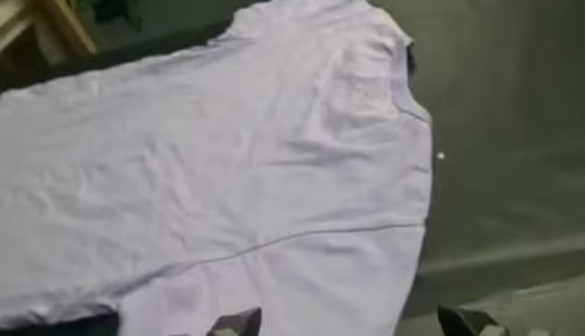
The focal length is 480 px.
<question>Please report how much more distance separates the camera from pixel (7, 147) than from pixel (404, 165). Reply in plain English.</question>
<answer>My estimate is 204 millimeters.</answer>
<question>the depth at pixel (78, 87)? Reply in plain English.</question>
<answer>653 millimeters or so.</answer>
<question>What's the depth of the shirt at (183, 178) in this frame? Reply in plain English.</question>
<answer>About 427 millimeters from the camera.</answer>
